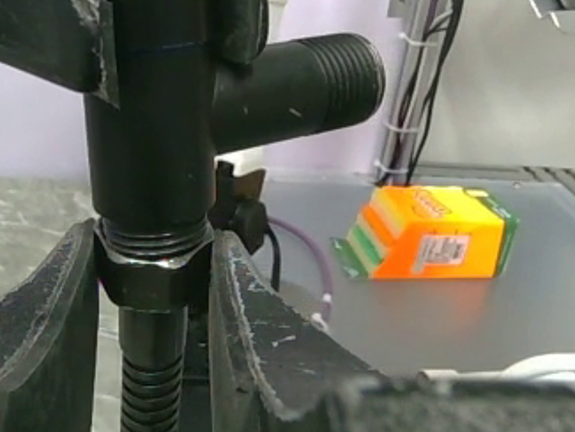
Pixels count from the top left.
Estimate the camera's range to point <333, 144>. Report lengths in centimeters. A rough figure will do.
Approximately 90 centimeters.
Along the viewing direction, how far away is point <91, 27>? Report lengths in centimeters. A rough figure will do.
Approximately 10 centimeters.
Which is the far one, point <342, 245> or point <163, 30>?
Point <342, 245>.
From where the camera sits, does point <29, 284> lie nearer than point <36, 89>? (Y/N)
Y.
Distance of point <515, 285> from the lens? Report lengths in centimeters. A rough figure will do.
Approximately 74 centimeters.
